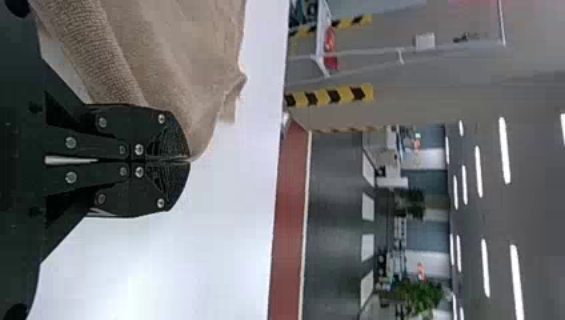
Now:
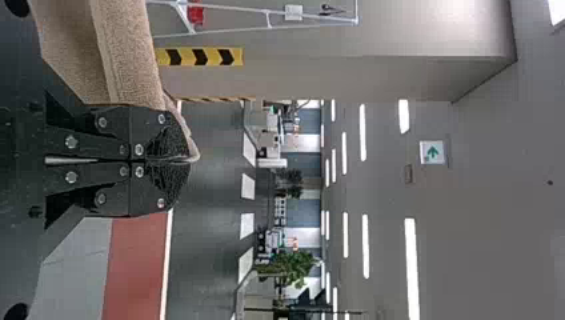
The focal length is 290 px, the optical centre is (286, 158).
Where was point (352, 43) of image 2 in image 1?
[497, 65]
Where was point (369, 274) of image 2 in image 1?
[523, 317]
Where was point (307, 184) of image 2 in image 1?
[430, 204]
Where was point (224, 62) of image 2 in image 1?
[356, 98]
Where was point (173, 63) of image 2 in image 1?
[311, 104]
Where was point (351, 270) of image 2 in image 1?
[493, 310]
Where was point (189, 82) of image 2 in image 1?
[321, 116]
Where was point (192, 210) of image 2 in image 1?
[316, 230]
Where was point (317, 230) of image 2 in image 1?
[445, 256]
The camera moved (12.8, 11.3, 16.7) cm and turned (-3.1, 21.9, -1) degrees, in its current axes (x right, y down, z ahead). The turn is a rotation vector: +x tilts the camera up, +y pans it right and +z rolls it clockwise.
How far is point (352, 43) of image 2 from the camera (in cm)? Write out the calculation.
Match in image 1: (497, 65)
Lens distortion: small
Without the rotation = (497, 65) rotated by (3.1, -21.9, 1) degrees = (362, 67)
Parallax in y = 67 - 43 = 24 px
Pixels from centre = 67 - 158 = -91 px
Depth = (focal length · move down - pixels from centre · move ahead) / parallax = (290 · 11.3 - (-91) · 16.7) / 24 = (3277 - (-1519.7)) / 24 = 4796.7 / 24 = 199.9 cm
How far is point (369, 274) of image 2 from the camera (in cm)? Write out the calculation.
Match in image 1: (523, 317)
Lens distortion: small
Without the rotation = (523, 317) rotated by (3.1, -21.9, 1) degrees = (371, 272)
Parallax in x = 371 - 369 = 2 px, too small to triangulate
Depth ≈ 581.1 cm
